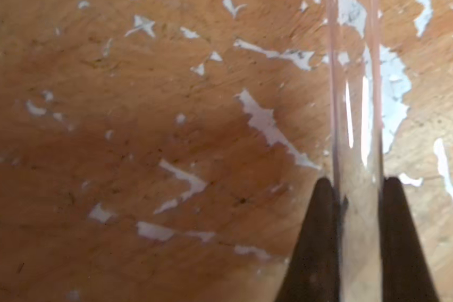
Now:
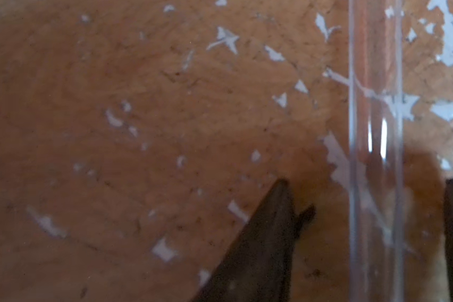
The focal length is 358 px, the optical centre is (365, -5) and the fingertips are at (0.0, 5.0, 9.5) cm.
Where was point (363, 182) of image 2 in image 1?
[272, 123]
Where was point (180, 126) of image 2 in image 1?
[106, 105]
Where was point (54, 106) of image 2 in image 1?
out of view
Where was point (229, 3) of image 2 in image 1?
out of view
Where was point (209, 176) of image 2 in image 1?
[138, 142]
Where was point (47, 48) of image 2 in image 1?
out of view
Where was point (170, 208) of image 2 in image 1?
[103, 176]
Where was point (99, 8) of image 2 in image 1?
[7, 10]
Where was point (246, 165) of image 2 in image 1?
[172, 127]
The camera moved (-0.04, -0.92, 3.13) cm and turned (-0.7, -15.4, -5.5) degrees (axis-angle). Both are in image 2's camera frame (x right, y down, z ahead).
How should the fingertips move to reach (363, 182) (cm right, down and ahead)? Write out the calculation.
Same point in image 1: (272, 123)
Lens distortion: small
With the camera's turn undone = (272, 123) rotated by (0.7, 15.4, 5.5) degrees = (359, 109)
Shift in y = 109 − 182 = -73 px
Pixels from centre = 109 − (-5) = 114 px
Depth = (focal length × move down − pixels from centre × move ahead) / shift = (358 × (-0.92) − 114 × 3.13) / (-73) = (-329.36 − 356.82) / (-73) = -686.18 / (-73) = 9.4 cm
Right of the camera ≈ -0.1 cm
Down from the camera ≈ 4.6 cm
Offset = (right, down, depth) − fingertips = (-0.1, 4.6, 9.4) − (0.0, 5.0, 9.5) = (-0.1, -0.4, -0.1) cm
Would the fingertips close on that exact spot? yes
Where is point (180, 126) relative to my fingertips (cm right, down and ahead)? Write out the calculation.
Same point in image 1: (106, 105)
Lens distortion: small
With the camera's turn undone = (106, 105) rotated by (0.7, 15.4, 5.5) degrees = (224, 68)
Shift in y = 68 − 126 = -58 px
Pixels from centre = 68 − (-5) = 73 px
Depth = (focal length × move down − pixels from centre × move ahead) / shift = (358 × (-0.92) − 73 × 3.13) / (-58) = (-329.36 − 228.49) / (-58) = -557.85 / (-58) = 9.6 cm
Right of the camera ≈ -5.0 cm
Down from the camera ≈ 3.3 cm
Offset = (right, down, depth) − fingertips = (-5.0, 3.3, 9.6) − (0.0, 5.0, 9.5) = (-5.0, -1.7, 0.1) cm
Would the fingertips close on that exact spot? maybe
